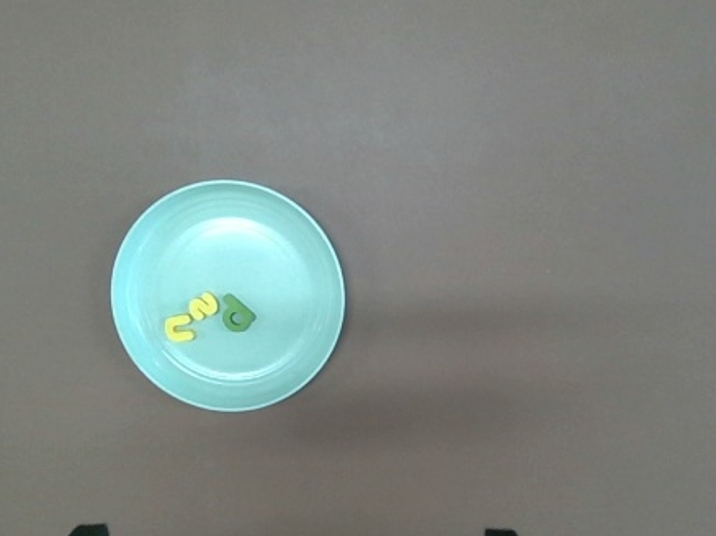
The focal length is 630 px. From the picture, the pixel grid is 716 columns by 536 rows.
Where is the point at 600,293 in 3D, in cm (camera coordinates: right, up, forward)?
(21.3, -2.3, 55.8)

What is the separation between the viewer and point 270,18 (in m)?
0.540

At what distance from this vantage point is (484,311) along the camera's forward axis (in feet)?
1.835

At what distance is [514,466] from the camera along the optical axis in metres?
0.569

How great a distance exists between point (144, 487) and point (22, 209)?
275 millimetres

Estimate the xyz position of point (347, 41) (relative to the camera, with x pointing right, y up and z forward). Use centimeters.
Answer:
(-0.9, 18.8, 54.1)

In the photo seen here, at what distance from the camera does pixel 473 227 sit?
55.4 cm

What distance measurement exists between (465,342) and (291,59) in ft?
0.933

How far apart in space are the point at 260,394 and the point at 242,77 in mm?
272

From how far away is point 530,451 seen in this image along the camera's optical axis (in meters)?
0.568

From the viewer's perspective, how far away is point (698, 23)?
0.541 metres

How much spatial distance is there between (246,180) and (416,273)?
16.8 cm

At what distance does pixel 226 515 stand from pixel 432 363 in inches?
9.44

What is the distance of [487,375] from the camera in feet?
1.848

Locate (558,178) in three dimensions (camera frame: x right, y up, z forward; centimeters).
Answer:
(17.1, 7.5, 55.1)

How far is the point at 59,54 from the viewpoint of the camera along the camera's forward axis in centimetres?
54.1

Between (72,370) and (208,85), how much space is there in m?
0.281

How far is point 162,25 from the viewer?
0.540m
